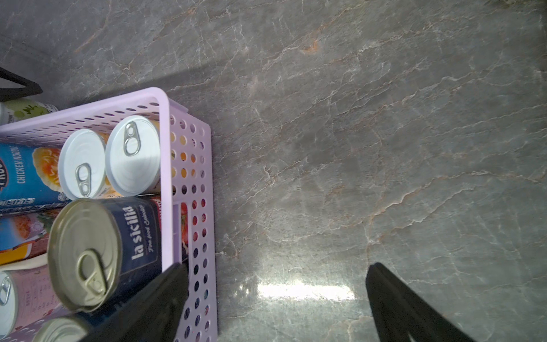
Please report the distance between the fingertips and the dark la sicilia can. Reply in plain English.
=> Around 4.9 inches, I'd say.
